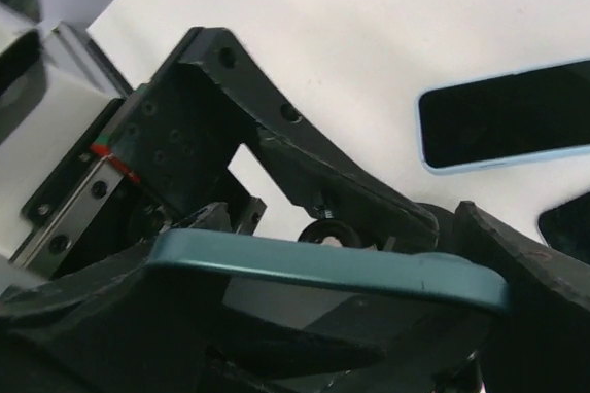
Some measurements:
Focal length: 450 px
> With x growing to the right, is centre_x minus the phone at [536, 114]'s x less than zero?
yes
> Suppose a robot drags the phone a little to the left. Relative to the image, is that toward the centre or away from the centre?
toward the centre
